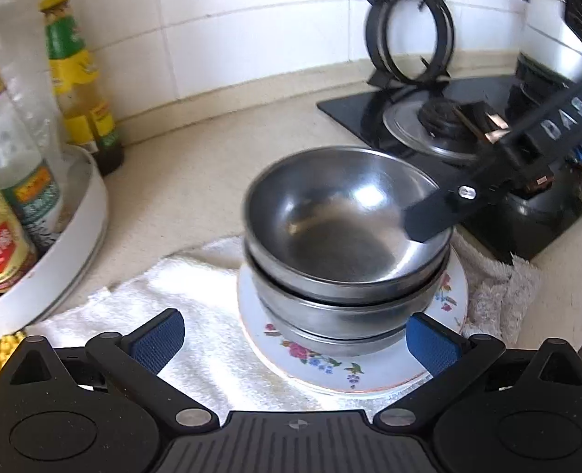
- farther item, the surface at (x=343, y=372) vs the surface at (x=515, y=305): surface at (x=515, y=305)
- farther object (the surface at (x=422, y=105) | the surface at (x=371, y=215)): surface at (x=422, y=105)
- the surface at (x=379, y=50) distance from viewpoint (mm): 530
- the surface at (x=203, y=259) vs the surface at (x=391, y=80) farther: surface at (x=391, y=80)
- Distance (the surface at (x=379, y=50), the surface at (x=343, y=372)) (mm): 541
- the surface at (x=515, y=305) → the surface at (x=203, y=259) length (mm): 279
